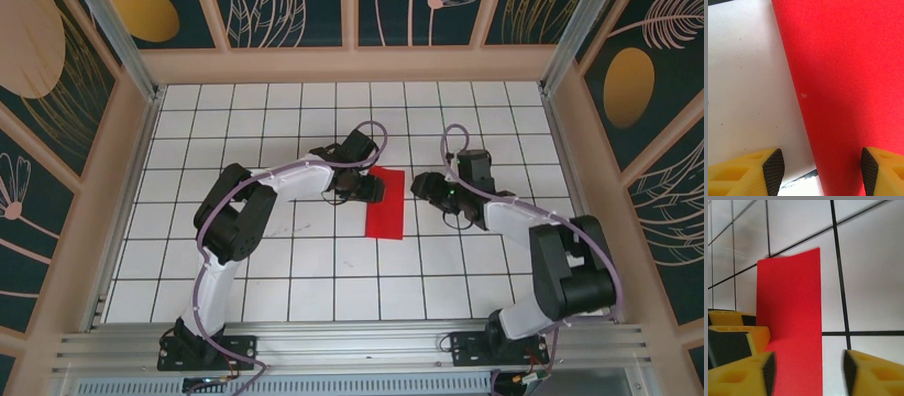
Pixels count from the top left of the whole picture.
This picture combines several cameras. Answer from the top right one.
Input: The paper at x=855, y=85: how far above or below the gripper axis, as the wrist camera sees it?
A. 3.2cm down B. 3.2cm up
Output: B
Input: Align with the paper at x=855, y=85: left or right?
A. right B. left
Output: A
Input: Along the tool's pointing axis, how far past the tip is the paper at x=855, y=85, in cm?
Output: 1.9cm
